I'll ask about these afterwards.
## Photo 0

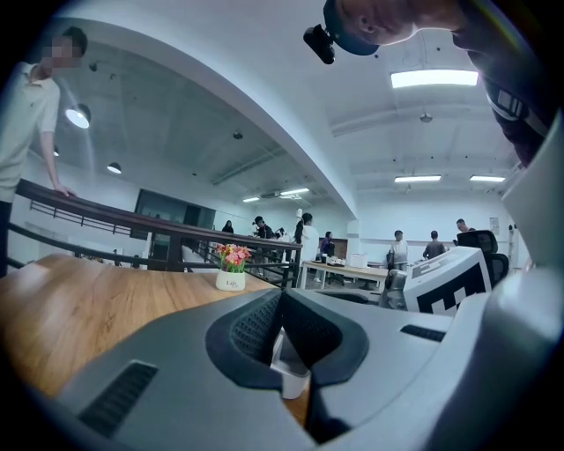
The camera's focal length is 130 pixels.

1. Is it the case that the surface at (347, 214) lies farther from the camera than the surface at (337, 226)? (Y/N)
N.
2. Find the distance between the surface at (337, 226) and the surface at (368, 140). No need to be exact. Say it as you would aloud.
Three hundred twenty-five centimetres.
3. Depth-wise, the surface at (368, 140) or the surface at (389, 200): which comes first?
The surface at (368, 140).
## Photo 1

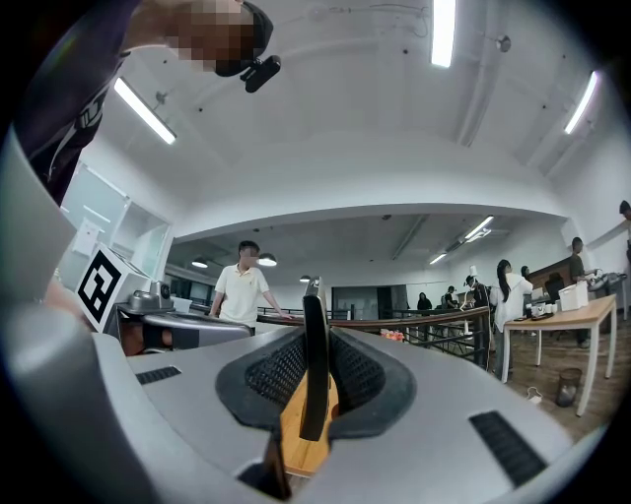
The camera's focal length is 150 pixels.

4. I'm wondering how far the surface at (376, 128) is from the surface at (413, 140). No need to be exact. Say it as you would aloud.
Sixty-six centimetres.
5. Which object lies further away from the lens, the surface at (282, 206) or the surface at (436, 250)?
The surface at (436, 250).
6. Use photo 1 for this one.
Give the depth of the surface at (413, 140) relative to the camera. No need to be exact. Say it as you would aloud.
One hundred ninety centimetres.
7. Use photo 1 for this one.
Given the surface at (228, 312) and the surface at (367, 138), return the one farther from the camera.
The surface at (367, 138).
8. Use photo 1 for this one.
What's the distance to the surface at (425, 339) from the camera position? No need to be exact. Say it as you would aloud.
Two hundred twenty-three centimetres.
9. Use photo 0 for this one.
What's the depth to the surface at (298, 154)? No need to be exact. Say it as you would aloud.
One hundred seventy-seven centimetres.
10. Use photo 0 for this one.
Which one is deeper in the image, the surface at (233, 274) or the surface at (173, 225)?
The surface at (173, 225).
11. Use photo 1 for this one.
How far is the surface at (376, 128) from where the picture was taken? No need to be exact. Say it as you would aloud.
Two hundred five centimetres.
